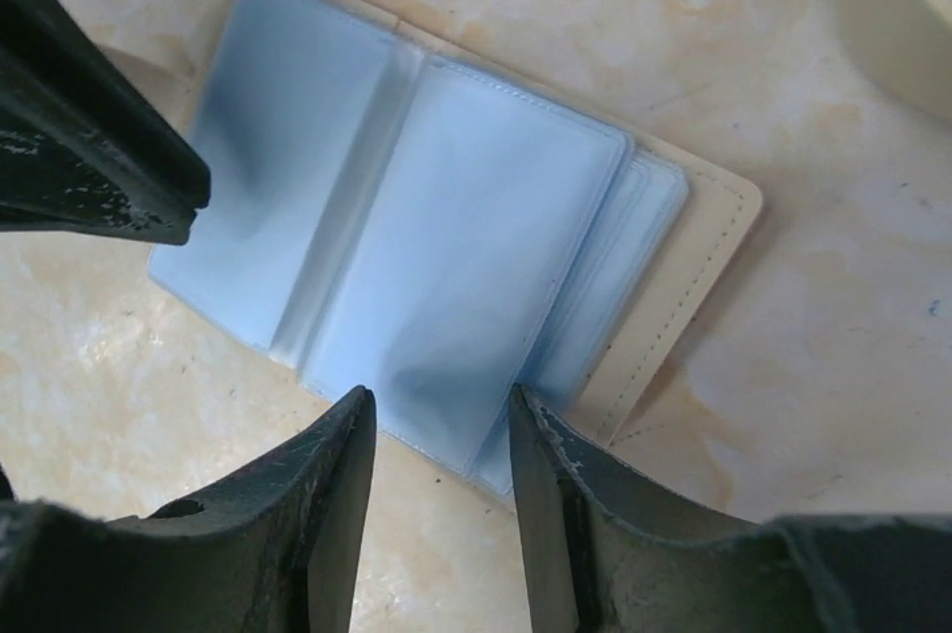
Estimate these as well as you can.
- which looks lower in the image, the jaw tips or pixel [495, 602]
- pixel [495, 602]
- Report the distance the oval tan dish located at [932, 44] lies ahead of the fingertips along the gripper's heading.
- 0.9 cm
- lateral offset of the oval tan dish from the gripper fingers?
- 7.8 cm to the right
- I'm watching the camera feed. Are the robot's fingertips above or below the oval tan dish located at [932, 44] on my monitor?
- below
